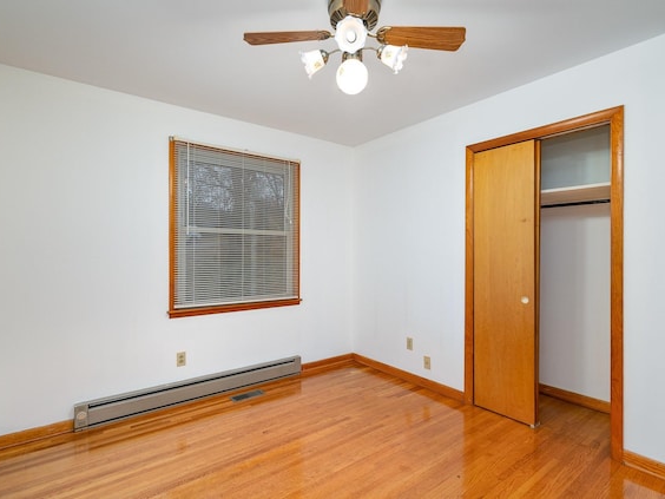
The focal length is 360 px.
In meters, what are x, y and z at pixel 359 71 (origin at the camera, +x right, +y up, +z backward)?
(0.11, 0.77, -1.56)

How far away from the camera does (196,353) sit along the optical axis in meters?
3.12

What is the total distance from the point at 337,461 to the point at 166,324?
5.66 feet

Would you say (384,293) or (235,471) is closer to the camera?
(235,471)

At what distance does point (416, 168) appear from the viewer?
3.51 meters

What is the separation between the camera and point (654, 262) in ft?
6.87

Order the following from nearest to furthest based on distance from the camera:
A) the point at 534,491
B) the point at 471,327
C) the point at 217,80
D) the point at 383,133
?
the point at 534,491
the point at 217,80
the point at 471,327
the point at 383,133

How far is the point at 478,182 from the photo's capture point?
3013mm

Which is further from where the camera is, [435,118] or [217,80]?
[435,118]

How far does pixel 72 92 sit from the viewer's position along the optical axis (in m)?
2.57

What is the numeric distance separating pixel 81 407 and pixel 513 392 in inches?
124

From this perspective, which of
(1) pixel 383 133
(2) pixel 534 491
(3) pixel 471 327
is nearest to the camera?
(2) pixel 534 491

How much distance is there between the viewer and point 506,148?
2827 mm

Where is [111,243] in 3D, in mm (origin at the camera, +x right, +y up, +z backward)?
(-1674, 45, -2718)

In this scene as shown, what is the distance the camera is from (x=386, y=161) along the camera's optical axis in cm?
384

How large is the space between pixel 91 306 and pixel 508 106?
346 cm

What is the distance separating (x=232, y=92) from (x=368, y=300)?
2483mm

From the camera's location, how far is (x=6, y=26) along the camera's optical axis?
193 centimetres

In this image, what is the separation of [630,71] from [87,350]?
402 centimetres

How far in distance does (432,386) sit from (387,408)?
1.97 ft

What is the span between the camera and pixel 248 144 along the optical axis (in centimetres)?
345

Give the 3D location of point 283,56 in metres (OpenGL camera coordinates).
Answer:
(-0.30, 1.20, -2.24)
